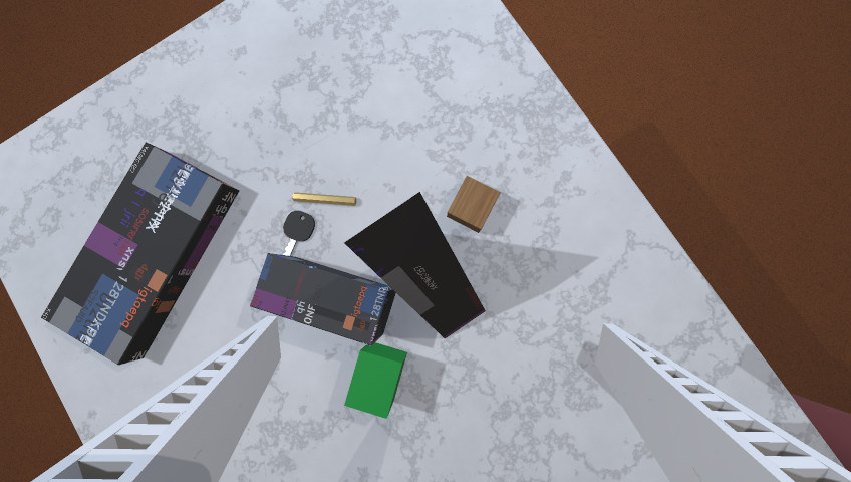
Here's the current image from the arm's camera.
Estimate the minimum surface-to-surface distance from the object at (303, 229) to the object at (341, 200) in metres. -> 0.008
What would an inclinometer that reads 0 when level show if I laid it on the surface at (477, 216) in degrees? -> 0
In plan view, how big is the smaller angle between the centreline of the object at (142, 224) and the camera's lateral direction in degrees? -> 62
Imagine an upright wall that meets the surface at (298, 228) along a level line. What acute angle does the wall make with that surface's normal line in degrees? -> 0
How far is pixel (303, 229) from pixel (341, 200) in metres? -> 0.041
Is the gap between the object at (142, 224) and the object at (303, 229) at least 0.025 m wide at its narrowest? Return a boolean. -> true
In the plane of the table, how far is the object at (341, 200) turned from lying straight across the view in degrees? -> 5
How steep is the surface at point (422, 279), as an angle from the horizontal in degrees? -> 62
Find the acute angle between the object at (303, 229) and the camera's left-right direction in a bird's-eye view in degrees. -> 68
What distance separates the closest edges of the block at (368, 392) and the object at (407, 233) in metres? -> 0.031
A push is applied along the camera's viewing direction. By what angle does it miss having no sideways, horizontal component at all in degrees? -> 6
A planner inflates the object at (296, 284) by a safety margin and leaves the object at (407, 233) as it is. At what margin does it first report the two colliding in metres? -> 0.009
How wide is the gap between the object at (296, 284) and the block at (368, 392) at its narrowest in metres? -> 0.008
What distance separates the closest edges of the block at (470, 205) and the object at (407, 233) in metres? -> 0.018
